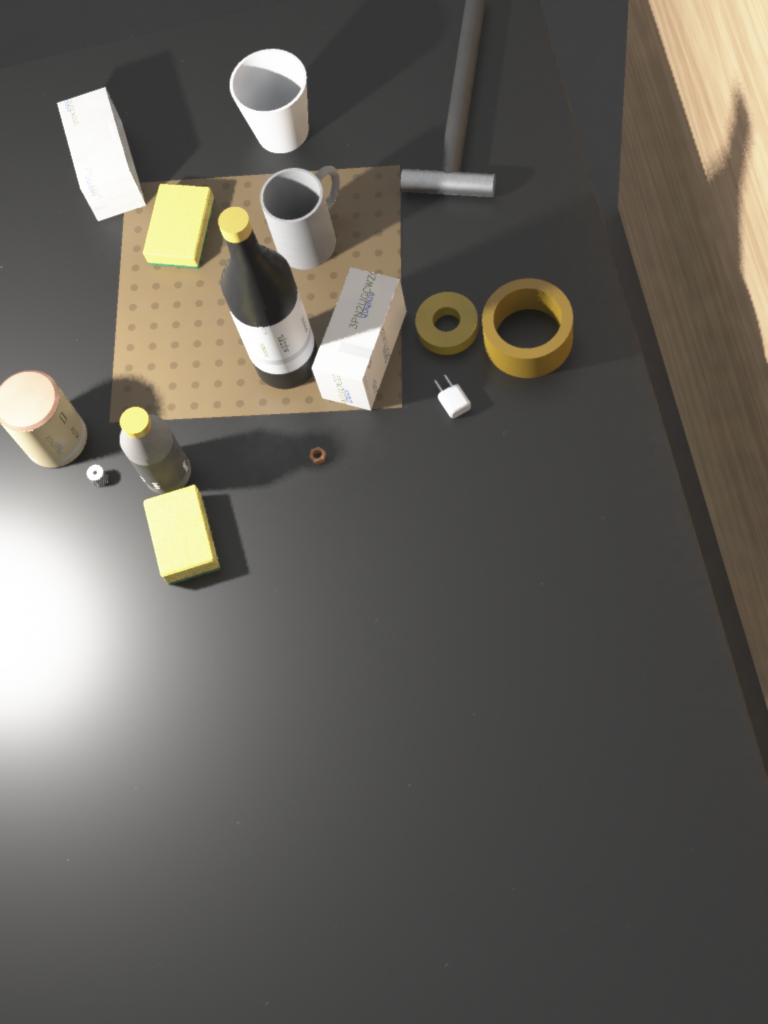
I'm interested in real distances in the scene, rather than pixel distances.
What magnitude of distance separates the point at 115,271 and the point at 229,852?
2.343 feet

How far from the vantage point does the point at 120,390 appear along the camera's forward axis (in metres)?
1.764

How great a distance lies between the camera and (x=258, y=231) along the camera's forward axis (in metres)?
1.821

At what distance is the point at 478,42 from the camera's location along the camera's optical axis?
1.865 m

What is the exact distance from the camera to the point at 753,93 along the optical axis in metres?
1.560

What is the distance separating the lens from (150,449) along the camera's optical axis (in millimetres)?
1612

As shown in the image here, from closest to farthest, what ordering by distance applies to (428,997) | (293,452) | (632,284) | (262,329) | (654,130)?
(428,997)
(262,329)
(293,452)
(654,130)
(632,284)

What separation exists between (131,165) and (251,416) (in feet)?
1.188

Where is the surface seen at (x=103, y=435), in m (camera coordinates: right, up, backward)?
(-0.324, 0.088, -1.747)

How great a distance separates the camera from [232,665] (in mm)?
1628

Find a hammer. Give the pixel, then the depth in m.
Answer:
(457, 123), 1.815 m

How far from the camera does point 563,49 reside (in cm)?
270.8

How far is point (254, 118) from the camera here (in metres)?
1.781

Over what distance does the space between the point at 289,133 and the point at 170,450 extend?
1.459 ft

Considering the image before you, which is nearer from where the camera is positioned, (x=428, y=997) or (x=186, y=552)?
(x=428, y=997)

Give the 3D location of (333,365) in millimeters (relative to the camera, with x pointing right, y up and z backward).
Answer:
(-55, 160, -1657)

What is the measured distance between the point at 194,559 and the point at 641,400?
0.525 metres

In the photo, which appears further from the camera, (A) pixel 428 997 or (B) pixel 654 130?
(B) pixel 654 130
